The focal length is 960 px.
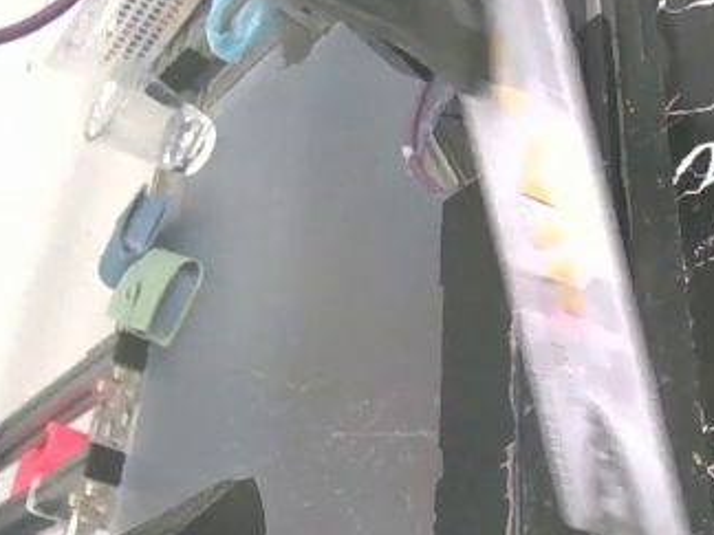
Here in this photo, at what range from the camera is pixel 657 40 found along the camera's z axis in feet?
1.623

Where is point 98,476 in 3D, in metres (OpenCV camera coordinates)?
(-0.207, 0.172, 0.812)

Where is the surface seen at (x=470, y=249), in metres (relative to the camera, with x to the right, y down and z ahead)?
(0.065, -0.010, 0.545)

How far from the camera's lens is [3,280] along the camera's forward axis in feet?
7.906

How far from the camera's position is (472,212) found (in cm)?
55.9

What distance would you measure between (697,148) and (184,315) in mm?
520

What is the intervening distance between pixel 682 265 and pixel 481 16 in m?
0.281

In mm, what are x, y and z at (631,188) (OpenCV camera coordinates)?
(134, -39, 459)

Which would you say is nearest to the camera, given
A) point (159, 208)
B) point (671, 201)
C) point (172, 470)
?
point (671, 201)

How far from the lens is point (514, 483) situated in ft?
1.412

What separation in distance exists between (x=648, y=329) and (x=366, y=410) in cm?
20.0

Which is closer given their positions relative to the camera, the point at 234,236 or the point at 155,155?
the point at 234,236

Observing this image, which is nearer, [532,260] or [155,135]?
[532,260]

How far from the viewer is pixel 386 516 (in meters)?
0.496

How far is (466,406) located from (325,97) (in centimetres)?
39.6

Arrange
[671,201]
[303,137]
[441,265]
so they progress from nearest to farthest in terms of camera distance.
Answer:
[671,201]
[441,265]
[303,137]

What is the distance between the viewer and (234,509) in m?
0.137

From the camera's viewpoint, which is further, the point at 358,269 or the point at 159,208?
the point at 159,208

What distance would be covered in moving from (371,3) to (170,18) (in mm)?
970

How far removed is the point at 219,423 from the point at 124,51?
57.6 centimetres

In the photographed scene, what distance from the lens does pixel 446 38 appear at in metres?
0.161

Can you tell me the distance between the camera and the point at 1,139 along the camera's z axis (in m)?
2.676

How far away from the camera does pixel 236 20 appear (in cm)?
91.3
